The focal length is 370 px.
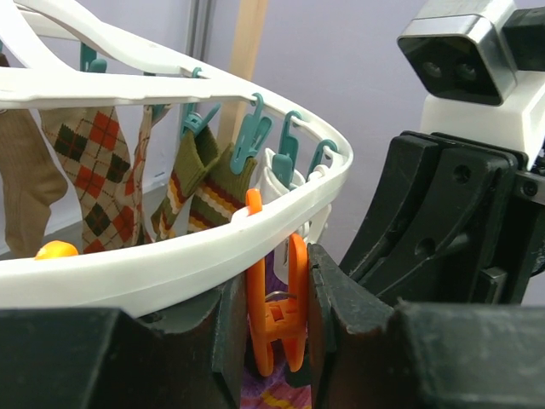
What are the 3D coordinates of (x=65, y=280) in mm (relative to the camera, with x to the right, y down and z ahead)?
(-40, 15, 71)

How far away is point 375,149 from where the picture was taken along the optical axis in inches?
22.80

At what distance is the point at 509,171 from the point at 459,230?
30 mm

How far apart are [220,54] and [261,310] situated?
670mm

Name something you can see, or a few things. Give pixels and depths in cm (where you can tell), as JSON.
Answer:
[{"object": "hanger", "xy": [134, 276]}, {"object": "argyle sock", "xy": [104, 170]}, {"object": "orange peg", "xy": [277, 319], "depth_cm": 12.2}]

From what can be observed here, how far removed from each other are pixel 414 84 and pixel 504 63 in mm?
399

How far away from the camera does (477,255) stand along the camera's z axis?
15.0 centimetres

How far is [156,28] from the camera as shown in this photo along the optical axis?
2.061 ft

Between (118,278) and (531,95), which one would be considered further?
(531,95)

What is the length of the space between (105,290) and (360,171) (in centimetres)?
56.6

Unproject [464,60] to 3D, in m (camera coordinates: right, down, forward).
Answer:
(0.077, -0.058, 0.145)

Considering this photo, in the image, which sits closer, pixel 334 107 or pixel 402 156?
pixel 402 156

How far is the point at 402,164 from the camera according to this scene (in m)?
0.169

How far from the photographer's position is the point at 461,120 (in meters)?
0.169

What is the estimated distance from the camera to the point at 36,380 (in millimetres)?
31

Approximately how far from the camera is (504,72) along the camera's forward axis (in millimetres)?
143

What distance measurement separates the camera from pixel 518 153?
0.485 feet

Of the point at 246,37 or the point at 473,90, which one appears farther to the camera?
the point at 246,37
